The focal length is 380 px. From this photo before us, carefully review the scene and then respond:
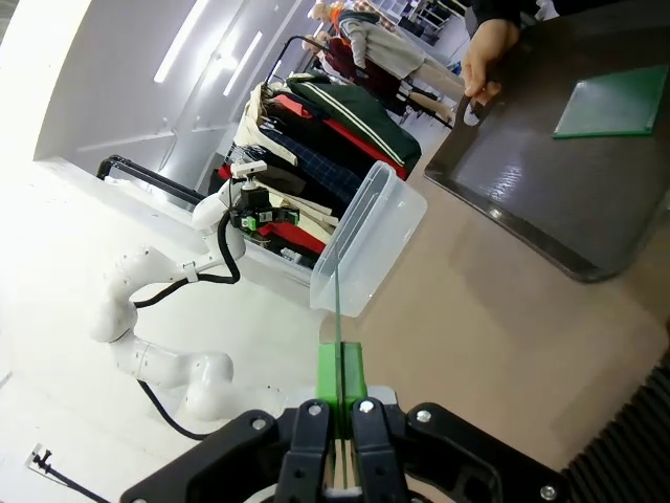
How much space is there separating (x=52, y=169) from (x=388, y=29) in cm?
281.8

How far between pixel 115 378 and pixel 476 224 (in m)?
2.49

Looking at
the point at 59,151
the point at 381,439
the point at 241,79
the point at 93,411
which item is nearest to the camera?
the point at 381,439

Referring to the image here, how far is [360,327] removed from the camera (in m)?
0.76

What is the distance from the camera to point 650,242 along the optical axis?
9.05 inches

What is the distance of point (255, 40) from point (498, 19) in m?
5.22

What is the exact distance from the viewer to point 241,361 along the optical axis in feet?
6.87

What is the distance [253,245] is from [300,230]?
1.416 ft

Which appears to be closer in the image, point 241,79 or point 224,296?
point 224,296

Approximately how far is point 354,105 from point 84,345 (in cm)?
220.6

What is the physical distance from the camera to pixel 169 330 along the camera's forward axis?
6.661 ft

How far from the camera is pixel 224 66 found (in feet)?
13.68

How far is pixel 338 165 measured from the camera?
1.80 metres

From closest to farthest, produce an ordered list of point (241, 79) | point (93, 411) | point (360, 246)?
point (360, 246) → point (93, 411) → point (241, 79)

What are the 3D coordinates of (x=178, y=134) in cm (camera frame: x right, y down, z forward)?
(-182.9, -146.4, 397.8)

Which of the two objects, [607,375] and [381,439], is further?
[607,375]

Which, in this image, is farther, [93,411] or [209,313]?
[93,411]

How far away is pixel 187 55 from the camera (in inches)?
120.06

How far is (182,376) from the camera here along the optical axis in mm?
913

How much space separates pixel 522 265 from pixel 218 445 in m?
0.38

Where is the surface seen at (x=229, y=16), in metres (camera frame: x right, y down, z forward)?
(-1.142, -2.632, 3.372)

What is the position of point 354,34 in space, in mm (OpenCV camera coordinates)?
(143, -1745, 2556)

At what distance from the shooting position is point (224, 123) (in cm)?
564.0
